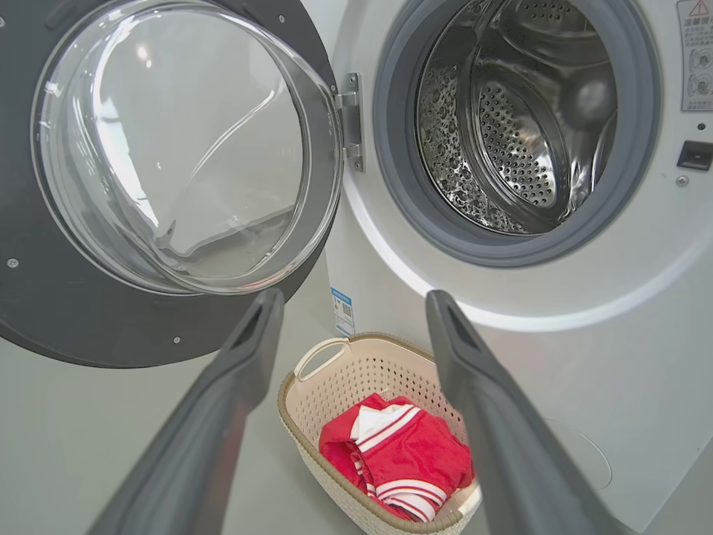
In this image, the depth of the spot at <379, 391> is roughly 0.601 meters.
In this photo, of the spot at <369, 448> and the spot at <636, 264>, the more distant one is the spot at <369, 448>.
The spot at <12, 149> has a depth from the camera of 0.256 meters.
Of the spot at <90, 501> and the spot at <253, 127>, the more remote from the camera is the spot at <90, 501>.
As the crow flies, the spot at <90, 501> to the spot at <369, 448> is 0.425 meters.
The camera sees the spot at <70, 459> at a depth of 0.546 meters.
